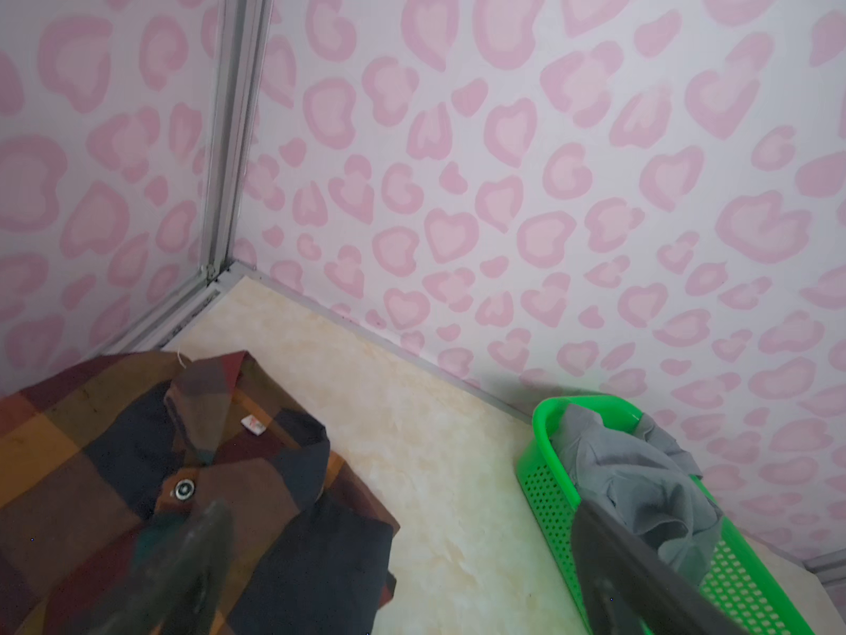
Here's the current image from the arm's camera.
**Using clock directions with 12 straight ahead, is the gray cloth at column 625, row 474 nearer 3 o'clock or 9 o'clock for someone behind the camera facing the same way?**
3 o'clock

**Which side, right or left, should the arm veer to avoid clipping the gray cloth at column 625, row 474?**
Left

